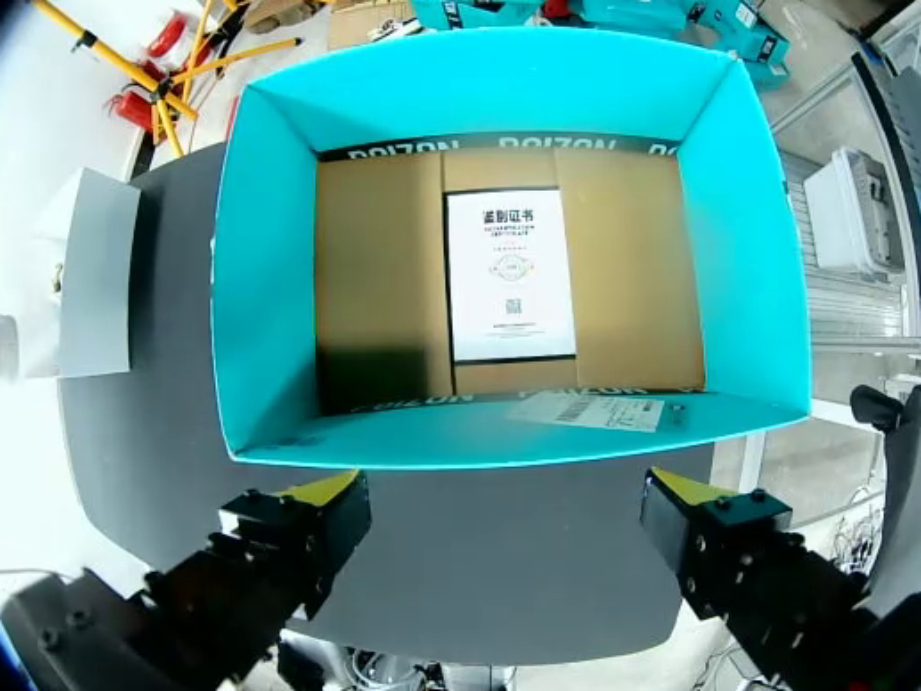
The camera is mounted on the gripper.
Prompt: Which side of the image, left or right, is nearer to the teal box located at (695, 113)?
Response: right

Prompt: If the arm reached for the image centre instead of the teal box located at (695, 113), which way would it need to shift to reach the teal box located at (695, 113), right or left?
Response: right

